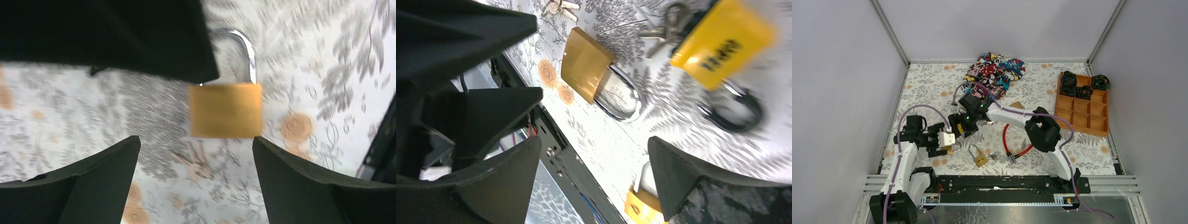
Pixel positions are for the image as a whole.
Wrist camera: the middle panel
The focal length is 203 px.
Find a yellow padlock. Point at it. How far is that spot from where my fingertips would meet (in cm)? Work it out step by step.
Where the fingertips would meet: at (594, 139), depth ≈ 14.9 cm
Yellow padlock: at (722, 42), depth ≈ 11.0 cm
Ahead = object depth − fingertip depth = 11.0 − 14.9 = -3.9 cm
Right of the fingertips ≈ 7.1 cm
Down from the fingertips ≈ -5.8 cm
Total distance = √(ahead² + right² + down²) = √((-3.9)² + 7.1² + (-5.8)²) = 10.0 cm
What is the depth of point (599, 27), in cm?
19.2
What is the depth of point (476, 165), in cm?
8.8
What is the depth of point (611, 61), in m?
0.18
